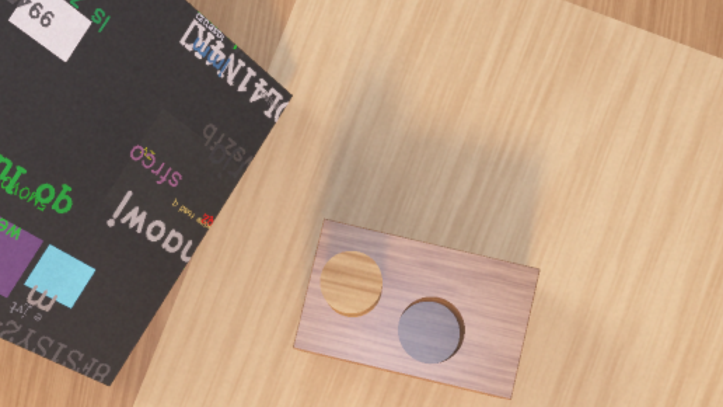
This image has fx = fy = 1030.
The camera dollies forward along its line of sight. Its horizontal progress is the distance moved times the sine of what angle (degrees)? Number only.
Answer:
10
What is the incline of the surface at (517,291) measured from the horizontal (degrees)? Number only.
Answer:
0
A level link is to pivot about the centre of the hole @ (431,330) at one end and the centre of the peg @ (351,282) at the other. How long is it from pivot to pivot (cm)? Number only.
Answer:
4
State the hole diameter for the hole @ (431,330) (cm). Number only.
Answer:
3
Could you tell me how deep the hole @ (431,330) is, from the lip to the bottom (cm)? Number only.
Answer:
3
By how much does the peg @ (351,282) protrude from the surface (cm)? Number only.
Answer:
3
